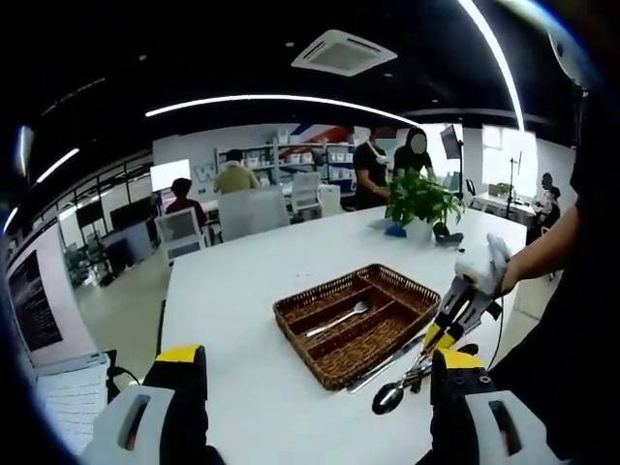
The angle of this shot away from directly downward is 72 deg.
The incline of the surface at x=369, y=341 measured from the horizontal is 0 deg.
